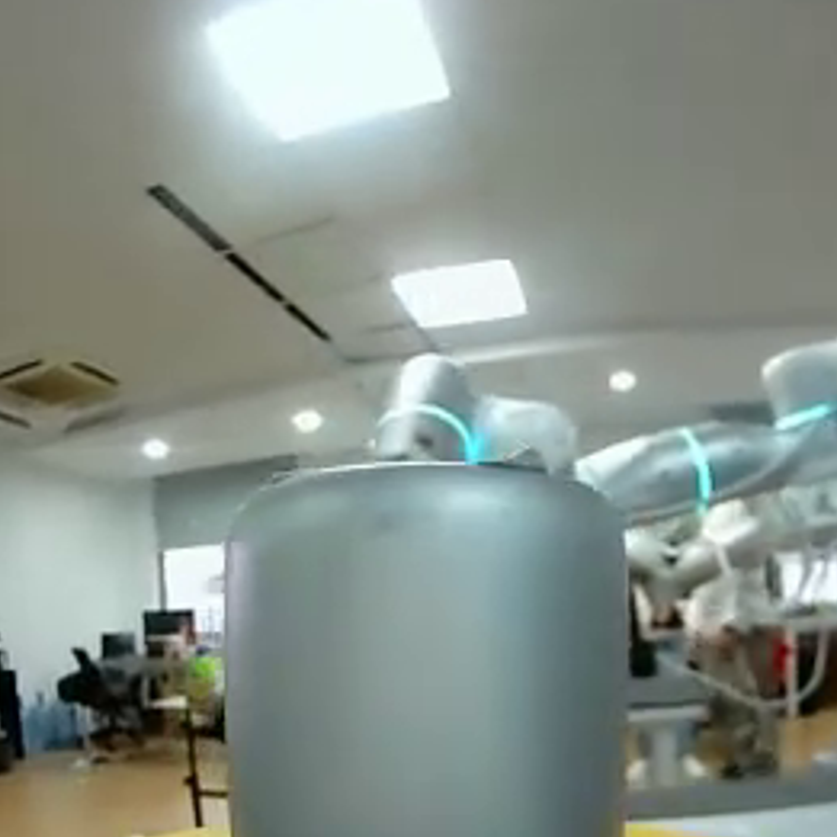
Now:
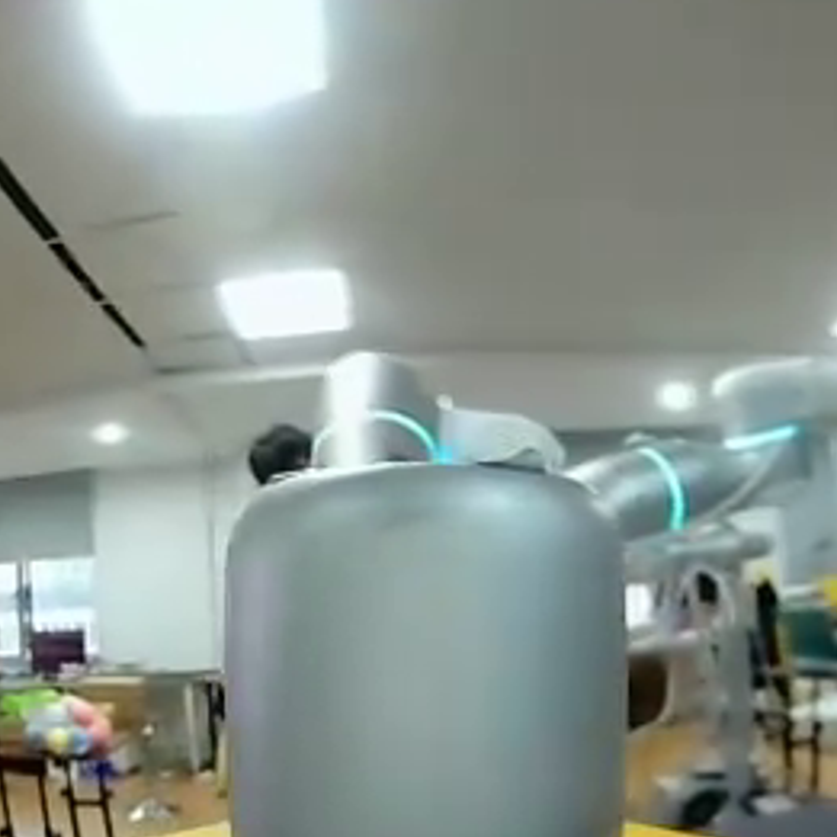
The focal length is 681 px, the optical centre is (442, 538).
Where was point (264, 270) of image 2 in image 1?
[430, 265]
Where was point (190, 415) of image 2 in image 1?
[382, 401]
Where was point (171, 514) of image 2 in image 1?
hidden
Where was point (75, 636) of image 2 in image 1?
hidden
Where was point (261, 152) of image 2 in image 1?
[406, 158]
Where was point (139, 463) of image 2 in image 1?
[338, 448]
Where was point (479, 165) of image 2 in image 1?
[616, 149]
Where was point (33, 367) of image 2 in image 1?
[225, 365]
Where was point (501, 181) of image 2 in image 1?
[642, 163]
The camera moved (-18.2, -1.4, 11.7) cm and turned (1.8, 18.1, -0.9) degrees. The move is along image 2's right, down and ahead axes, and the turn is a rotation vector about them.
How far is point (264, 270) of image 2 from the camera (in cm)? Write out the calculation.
Same point in image 1: (430, 265)
Lens distortion: too large to triangulate
Depth by eye ≈ 282.9 cm
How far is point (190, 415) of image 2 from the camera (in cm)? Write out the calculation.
Same point in image 1: (382, 401)
Lens distortion: too large to triangulate
Depth by eye ≈ 431.7 cm
